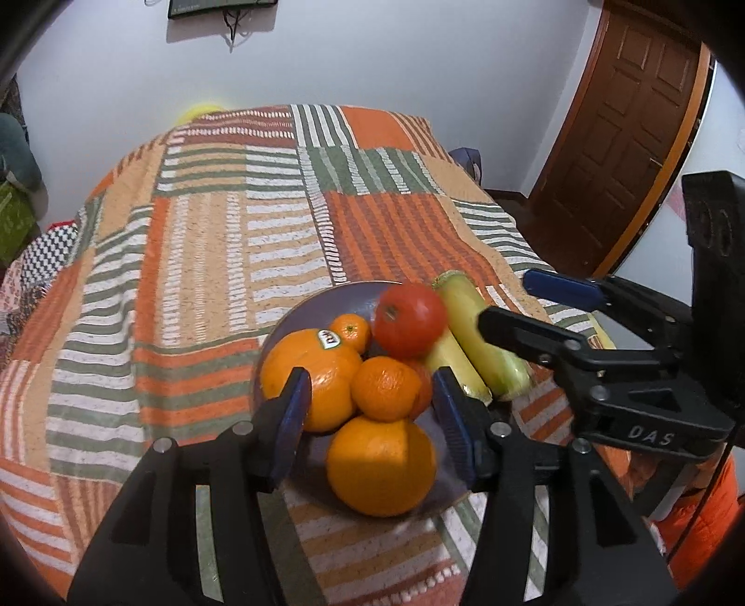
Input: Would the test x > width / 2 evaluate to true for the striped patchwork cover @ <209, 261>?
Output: no
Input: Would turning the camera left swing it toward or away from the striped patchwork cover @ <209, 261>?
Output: toward
